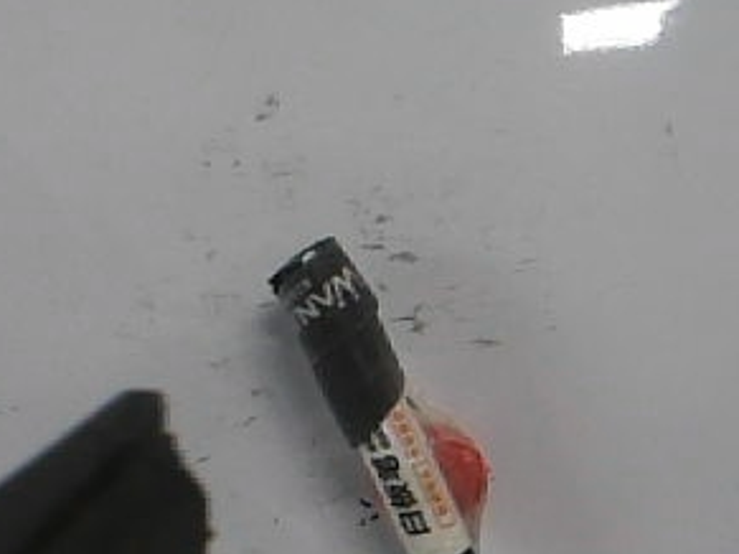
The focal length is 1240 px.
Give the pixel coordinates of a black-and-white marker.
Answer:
(407,491)

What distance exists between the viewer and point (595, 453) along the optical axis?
0.323m

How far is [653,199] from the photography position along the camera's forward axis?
314mm

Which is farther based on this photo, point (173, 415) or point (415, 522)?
point (173, 415)

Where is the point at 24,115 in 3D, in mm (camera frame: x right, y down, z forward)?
(-88, -42, 329)

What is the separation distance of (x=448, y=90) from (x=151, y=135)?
7.7 cm

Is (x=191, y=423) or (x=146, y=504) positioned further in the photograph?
(x=191, y=423)

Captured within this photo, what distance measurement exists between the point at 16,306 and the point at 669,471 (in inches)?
6.85

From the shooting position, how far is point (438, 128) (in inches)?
12.49

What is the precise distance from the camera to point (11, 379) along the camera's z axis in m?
0.337

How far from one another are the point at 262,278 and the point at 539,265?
7.2 cm

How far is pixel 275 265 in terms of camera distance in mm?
326

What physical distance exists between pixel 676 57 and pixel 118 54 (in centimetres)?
14.3

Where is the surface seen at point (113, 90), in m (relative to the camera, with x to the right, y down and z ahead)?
(-0.065, -0.048, 0.325)

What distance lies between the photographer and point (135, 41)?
323mm

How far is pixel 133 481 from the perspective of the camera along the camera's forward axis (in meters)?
0.103

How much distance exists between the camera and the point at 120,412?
110 millimetres

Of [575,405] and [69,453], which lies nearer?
[69,453]
